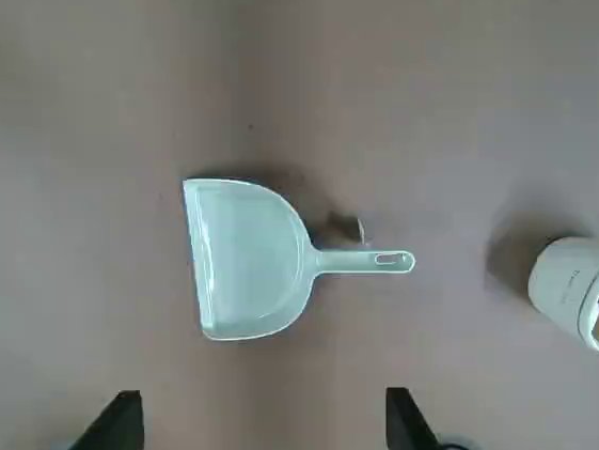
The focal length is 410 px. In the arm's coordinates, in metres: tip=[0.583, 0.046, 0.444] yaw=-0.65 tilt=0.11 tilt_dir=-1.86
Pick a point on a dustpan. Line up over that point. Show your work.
Dustpan: pixel (257, 261)
Going straight down, the gripper lands at: (273, 217)
Error right in the picture ≈ -0.024 m
Error up in the picture ≈ -0.063 m
Picture right, in the arm's axes = (cos(yaw), sin(yaw)) = (cos(-0.65), sin(-0.65)) = (0.796, -0.605)
Picture up, in the arm's axes = (-sin(yaw), cos(yaw)) = (0.605, 0.796)
Move = error right × picture right + error up × picture up = -0.024 × (0.796, -0.605) + (-0.063) × (0.605, 0.796) = (-0.057, -0.036) m
New position = tip + move = (0.583, 0.046) + (-0.057, -0.036) = (0.526, 0.010) m
Length of the move = √((-0.057)² + (-0.036)²) = 0.067 m
Lined up to begin with (within 0.02 m)? 0.067 ≥ 0.02, so no
